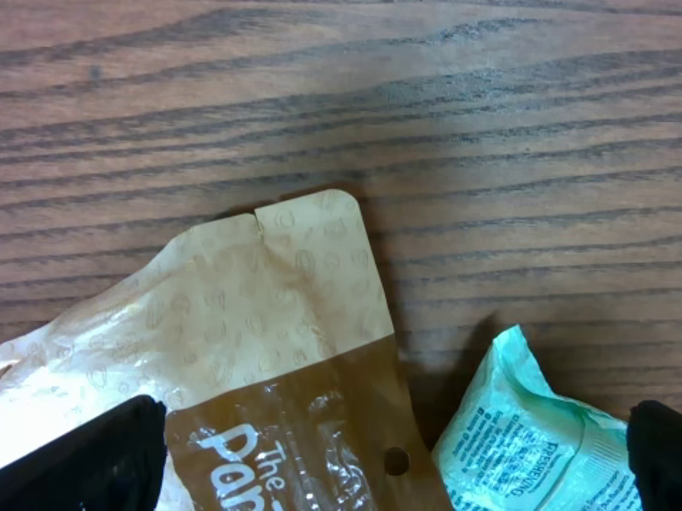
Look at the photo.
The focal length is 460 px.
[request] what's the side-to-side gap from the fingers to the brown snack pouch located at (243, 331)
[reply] It's 41 mm left.
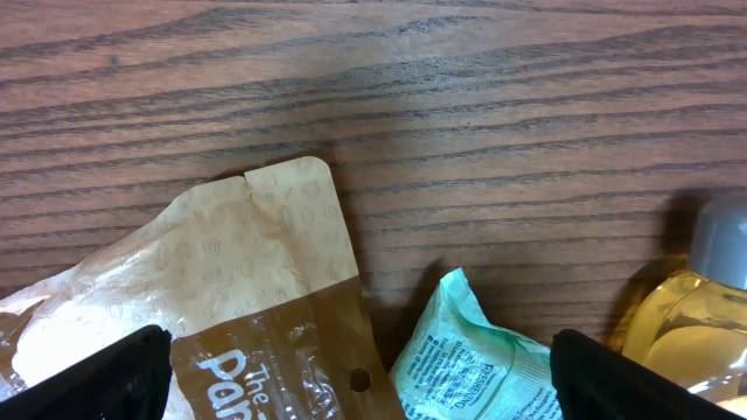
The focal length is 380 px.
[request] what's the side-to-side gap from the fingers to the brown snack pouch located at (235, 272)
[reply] It's 41 mm left.
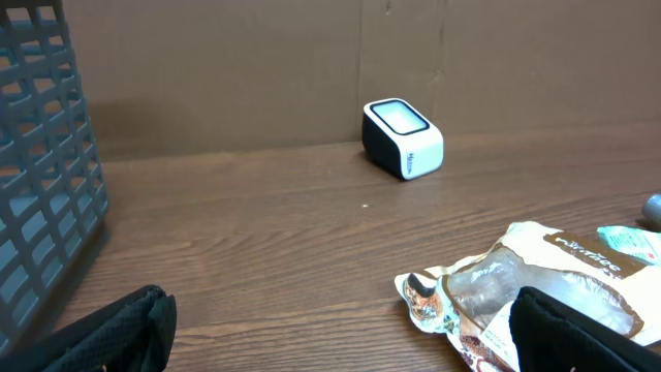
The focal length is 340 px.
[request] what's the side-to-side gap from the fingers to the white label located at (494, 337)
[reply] It's 118 mm right.
